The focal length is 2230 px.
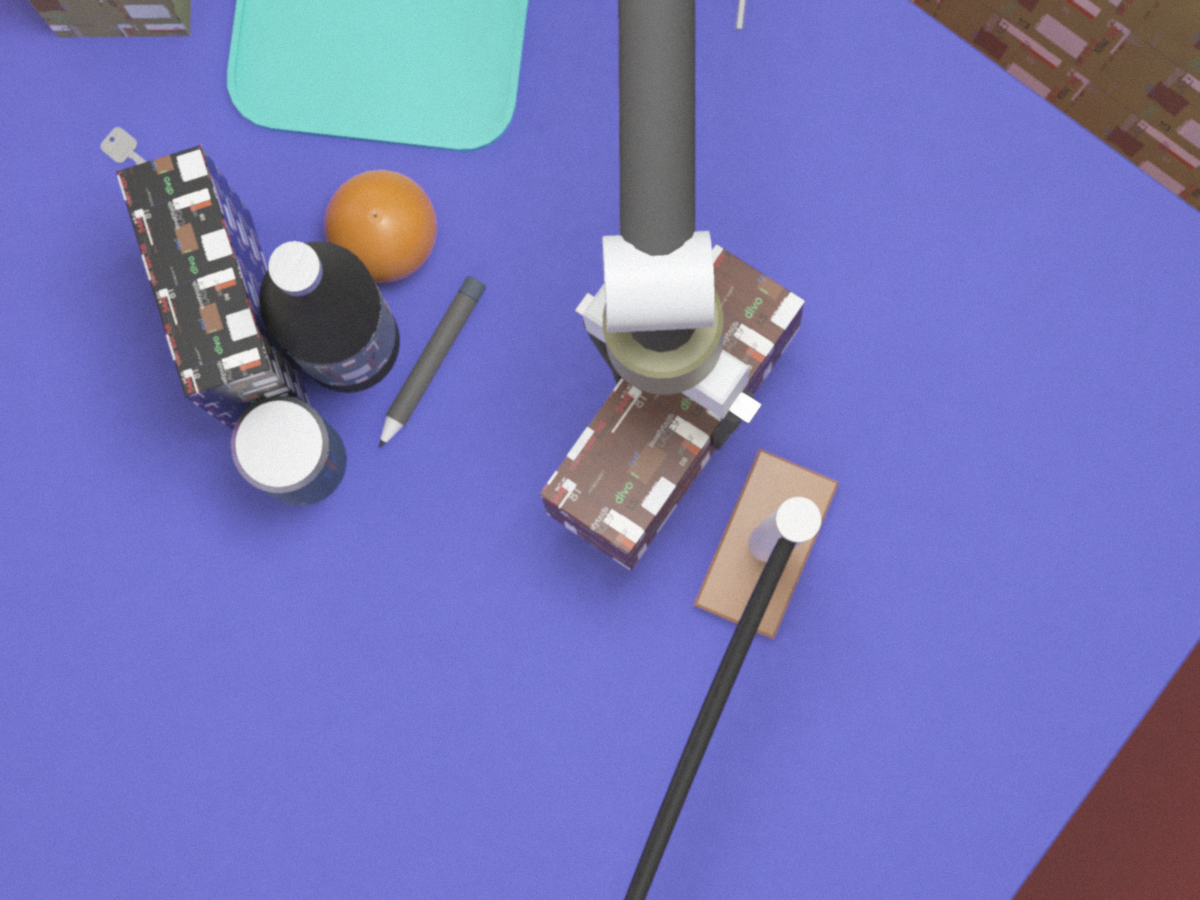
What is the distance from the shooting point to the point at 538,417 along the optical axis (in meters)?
1.628

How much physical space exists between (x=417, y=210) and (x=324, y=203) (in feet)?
0.327

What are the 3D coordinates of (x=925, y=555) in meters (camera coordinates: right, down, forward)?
(0.237, 0.077, 1.619)

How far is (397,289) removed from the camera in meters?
1.637

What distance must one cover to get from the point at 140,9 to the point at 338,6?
15.0 centimetres

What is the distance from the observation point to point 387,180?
1.579 metres

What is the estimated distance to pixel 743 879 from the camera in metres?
1.595

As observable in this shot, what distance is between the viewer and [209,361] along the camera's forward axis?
55.84 inches

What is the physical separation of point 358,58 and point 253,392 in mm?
308

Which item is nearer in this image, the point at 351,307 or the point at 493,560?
the point at 351,307

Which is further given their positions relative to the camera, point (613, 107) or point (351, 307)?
point (613, 107)

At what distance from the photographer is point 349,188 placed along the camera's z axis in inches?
62.18

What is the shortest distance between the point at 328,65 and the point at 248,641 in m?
0.428

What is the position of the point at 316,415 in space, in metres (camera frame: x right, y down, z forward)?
(-0.192, -0.023, 1.507)

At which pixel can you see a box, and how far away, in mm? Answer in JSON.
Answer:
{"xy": [207, 283], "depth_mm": 1423}

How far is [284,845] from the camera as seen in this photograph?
159.6 centimetres

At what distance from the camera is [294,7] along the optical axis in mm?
1655

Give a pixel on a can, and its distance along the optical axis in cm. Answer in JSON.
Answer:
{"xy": [288, 451], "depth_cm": 150.2}

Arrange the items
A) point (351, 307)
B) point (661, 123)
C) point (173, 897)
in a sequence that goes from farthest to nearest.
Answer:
point (173, 897), point (351, 307), point (661, 123)
